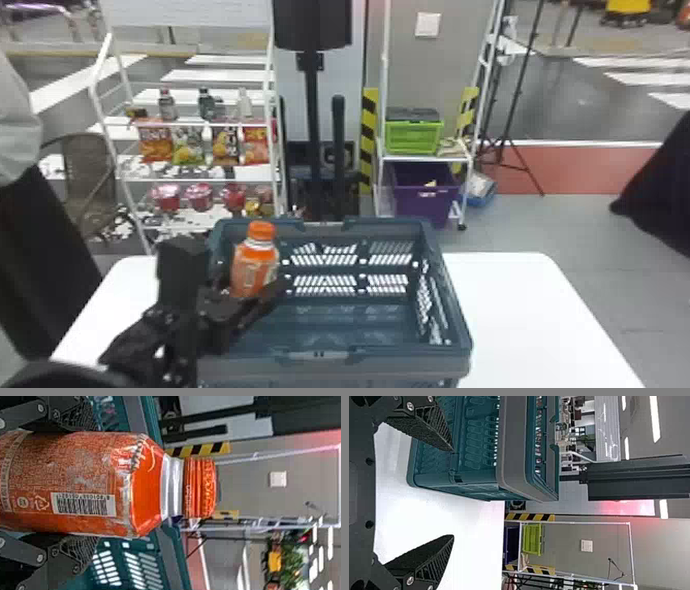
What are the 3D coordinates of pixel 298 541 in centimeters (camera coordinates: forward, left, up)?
(619.4, -345.3, -129.6)

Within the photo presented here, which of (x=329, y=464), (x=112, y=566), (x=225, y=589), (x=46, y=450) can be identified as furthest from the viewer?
(x=225, y=589)

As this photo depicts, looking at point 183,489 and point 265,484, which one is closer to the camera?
point 183,489

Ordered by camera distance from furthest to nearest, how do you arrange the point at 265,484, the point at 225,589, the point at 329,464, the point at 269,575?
the point at 269,575 > the point at 225,589 > the point at 265,484 > the point at 329,464

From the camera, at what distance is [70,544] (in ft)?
0.470

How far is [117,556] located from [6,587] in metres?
0.383

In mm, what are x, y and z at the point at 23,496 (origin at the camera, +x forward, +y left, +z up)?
(135, 81, -2)

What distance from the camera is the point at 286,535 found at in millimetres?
6315

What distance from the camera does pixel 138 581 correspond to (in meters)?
0.491

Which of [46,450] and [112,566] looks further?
[112,566]

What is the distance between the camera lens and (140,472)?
0.408ft

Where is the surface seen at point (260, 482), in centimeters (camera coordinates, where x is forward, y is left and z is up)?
(200.6, -78.2, 9.5)

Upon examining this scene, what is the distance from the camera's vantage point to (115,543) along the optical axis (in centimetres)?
47.0

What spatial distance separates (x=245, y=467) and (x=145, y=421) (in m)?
1.816

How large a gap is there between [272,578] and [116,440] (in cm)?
752.6

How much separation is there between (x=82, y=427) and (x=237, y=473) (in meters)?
2.023

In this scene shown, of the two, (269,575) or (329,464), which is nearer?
(329,464)

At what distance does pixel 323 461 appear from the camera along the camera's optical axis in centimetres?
173.8

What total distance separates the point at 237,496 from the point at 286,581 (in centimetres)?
555.3

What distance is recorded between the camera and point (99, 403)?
363mm

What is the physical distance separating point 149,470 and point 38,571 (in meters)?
0.074

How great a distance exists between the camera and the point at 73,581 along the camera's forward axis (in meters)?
0.512

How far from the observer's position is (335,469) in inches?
67.73
